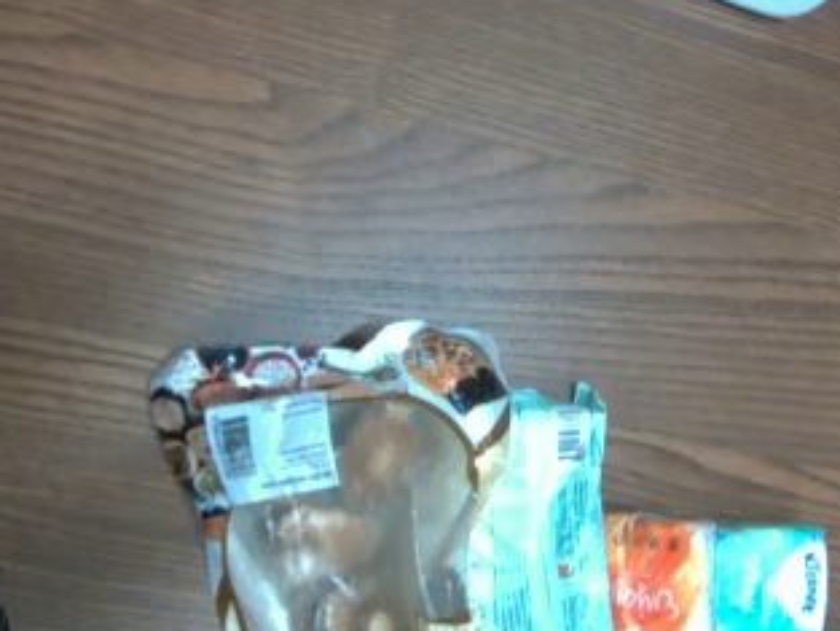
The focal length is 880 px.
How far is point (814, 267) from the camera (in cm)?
44.8
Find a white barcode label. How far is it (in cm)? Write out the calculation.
Position in the image: (267, 436)
Edges: (213, 458), (330, 440)
Apparent size = sqrt((330 - 213)**2 + (458 - 440)**2) = 118 px
Physical size ~ 4.8 cm
Depth = focal length * physical size / apparent size = 880 * 4.8 / 118 = 35.8 cm
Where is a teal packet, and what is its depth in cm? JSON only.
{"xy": [768, 573], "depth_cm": 40.0}
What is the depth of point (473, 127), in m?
0.407
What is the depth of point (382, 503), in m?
0.340
